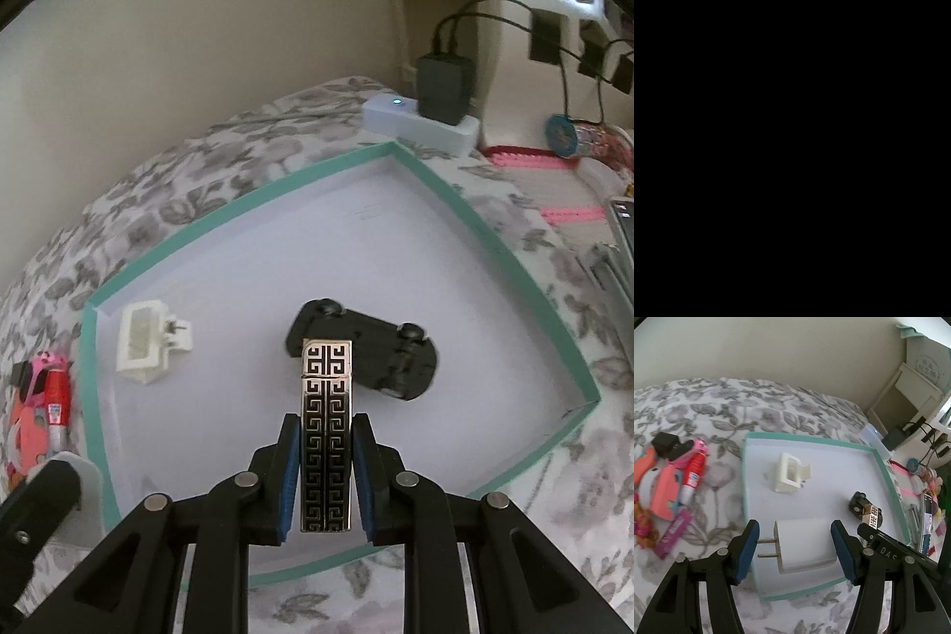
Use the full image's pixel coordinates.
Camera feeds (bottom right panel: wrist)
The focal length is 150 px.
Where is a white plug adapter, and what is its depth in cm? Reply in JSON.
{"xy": [804, 545], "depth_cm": 9.8}
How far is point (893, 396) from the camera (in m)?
0.418
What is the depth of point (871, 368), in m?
0.367
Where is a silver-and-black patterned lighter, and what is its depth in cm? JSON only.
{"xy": [871, 516], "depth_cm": 18.8}
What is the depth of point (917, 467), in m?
0.364
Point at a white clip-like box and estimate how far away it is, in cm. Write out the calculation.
Pixel: (788, 473)
Opposite edges: (790, 492), (796, 457)
Size in pixels = sqrt((796 - 790)**2 + (492 - 457)**2) = 36 px
True size ~ 5.2 cm
Distance = focal length * true size / size in pixels = 150 * 5.2 / 36 = 21.7 cm
